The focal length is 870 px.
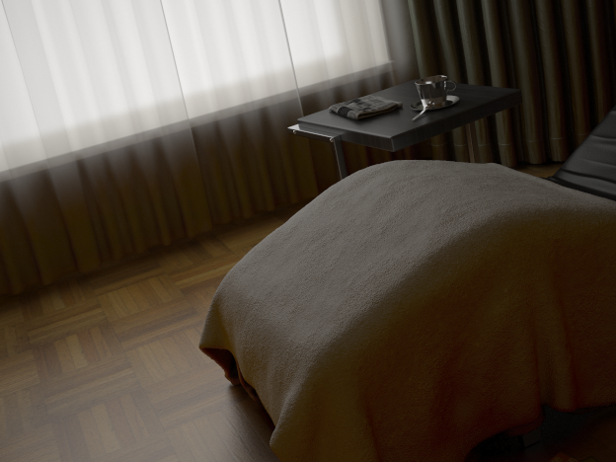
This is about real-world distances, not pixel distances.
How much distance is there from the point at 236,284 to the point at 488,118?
5.86ft

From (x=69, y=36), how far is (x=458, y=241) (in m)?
1.92

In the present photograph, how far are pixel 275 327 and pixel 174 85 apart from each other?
1652 mm

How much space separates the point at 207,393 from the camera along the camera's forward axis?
92.5 inches

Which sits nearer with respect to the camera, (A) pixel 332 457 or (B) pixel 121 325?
(A) pixel 332 457

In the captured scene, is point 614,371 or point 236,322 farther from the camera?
point 236,322

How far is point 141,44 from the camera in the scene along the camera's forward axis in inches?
124

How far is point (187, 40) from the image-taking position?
3.23 meters

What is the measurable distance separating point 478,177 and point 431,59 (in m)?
1.58

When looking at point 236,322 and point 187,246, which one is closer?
point 236,322

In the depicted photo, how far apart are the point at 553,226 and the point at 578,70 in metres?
1.75

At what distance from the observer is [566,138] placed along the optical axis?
3.43 metres

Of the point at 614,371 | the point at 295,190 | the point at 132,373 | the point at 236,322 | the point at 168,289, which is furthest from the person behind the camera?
the point at 295,190

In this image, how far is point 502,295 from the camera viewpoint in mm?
1736

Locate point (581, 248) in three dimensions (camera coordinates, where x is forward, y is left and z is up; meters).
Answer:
(1.80, -0.56, -0.03)

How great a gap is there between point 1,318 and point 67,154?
0.63m

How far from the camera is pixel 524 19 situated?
3.28 meters

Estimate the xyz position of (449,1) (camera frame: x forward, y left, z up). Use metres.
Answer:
(3.41, -0.56, 0.91)

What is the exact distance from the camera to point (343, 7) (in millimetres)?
3447

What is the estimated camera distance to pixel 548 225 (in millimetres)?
1763

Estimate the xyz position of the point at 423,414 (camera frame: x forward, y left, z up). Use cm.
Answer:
(174, -23, -36)

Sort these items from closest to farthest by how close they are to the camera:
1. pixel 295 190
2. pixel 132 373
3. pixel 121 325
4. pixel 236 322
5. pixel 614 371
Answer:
pixel 614 371
pixel 236 322
pixel 132 373
pixel 121 325
pixel 295 190

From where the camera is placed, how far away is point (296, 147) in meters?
3.51
